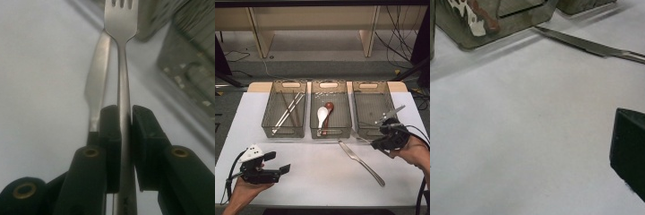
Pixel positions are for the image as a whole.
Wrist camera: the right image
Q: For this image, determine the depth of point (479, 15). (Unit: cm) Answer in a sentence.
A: Point (479, 15) sits 22.6 centimetres from the camera.
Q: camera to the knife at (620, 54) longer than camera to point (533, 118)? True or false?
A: true
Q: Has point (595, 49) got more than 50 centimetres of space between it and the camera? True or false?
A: false
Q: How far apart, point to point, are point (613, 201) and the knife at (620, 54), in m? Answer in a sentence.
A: Measured in 3D, the distance from point (613, 201) to the knife at (620, 54) is 0.196 metres.
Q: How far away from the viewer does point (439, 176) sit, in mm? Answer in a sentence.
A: Point (439, 176) sits 163 millimetres from the camera.
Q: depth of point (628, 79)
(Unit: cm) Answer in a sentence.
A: Point (628, 79) has a depth from the camera of 31.0 centimetres.
